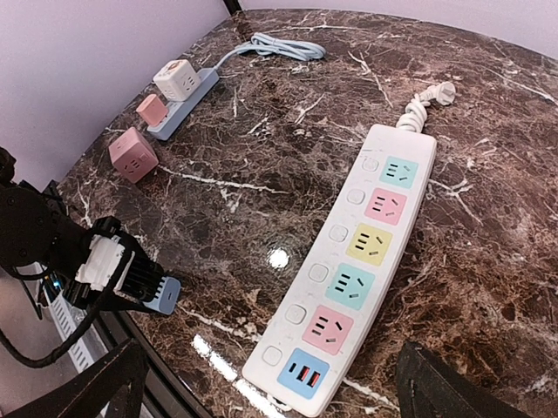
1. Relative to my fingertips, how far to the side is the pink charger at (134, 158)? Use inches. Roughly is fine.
Close to 9 in left.
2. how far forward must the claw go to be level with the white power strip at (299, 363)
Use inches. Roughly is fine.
3 in.
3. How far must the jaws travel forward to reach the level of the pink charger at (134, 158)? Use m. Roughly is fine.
0.37 m from the fingertips.
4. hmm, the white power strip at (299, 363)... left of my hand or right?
The white power strip at (299, 363)? right.
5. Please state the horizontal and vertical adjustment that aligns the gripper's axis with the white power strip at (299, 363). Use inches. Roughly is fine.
It's 1 in right and 5 in down in the gripper's frame.
